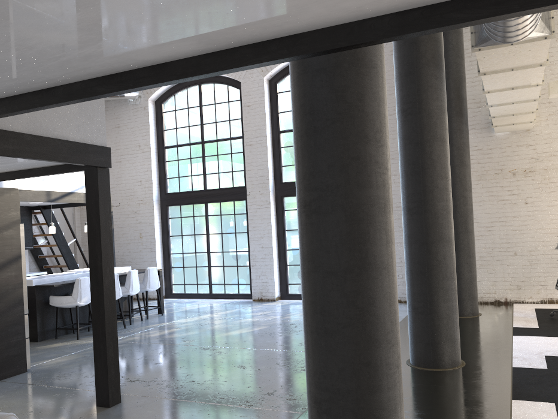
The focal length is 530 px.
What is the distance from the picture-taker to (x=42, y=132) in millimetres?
4286

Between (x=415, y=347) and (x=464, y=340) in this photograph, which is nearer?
(x=415, y=347)

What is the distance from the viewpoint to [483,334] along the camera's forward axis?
276 inches

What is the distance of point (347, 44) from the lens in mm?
1942

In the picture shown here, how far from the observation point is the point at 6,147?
155 inches

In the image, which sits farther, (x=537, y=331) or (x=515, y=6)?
(x=537, y=331)

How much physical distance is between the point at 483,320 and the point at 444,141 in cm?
357

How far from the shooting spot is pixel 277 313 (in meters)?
9.54

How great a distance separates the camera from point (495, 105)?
7.05 metres

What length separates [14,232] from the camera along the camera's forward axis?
20.3 feet

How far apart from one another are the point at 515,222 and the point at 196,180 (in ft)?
22.4

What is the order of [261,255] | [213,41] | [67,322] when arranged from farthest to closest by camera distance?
[261,255]
[67,322]
[213,41]

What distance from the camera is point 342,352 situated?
2705 millimetres

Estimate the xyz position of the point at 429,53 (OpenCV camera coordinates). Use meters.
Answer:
(1.57, -1.62, 5.60)

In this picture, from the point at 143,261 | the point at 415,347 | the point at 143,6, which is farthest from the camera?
the point at 143,261

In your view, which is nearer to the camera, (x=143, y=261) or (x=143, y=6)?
(x=143, y=6)

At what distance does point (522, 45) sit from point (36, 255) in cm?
1085

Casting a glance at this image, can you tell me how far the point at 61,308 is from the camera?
27.7 ft

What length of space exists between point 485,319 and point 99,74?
7294 millimetres

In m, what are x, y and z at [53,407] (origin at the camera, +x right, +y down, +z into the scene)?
(-2.10, 1.84, 4.85)

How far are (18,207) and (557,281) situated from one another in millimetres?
7554

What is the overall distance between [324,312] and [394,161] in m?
7.84

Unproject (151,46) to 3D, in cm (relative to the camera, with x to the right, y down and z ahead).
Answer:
(-49, -63, 206)
